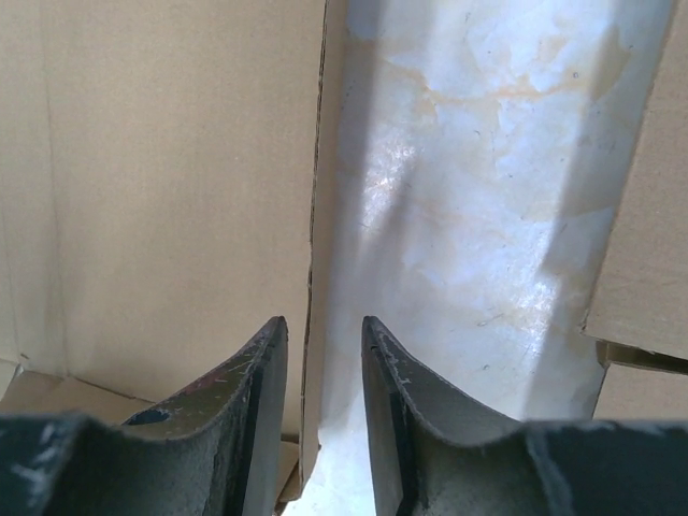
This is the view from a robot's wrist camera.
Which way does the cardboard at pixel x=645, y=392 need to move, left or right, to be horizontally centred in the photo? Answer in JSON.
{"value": "left"}
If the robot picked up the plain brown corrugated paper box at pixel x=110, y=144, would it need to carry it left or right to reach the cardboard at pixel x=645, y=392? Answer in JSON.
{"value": "right"}
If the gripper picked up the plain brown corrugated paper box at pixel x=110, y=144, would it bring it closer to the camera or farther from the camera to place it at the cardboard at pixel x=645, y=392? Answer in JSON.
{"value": "closer"}
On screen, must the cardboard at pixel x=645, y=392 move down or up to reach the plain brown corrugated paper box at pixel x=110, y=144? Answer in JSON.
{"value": "up"}
